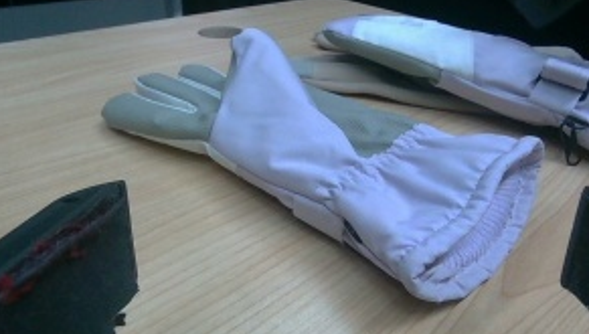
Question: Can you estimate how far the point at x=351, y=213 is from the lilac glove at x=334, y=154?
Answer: 1.3 in

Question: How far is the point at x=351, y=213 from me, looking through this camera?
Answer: 6.8 in

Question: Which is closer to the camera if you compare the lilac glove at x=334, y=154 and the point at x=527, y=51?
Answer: the lilac glove at x=334, y=154

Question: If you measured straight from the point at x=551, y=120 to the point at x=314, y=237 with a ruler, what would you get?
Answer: 7.2 in

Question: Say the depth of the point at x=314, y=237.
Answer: 7.8 in

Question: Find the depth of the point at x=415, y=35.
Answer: 12.2 in

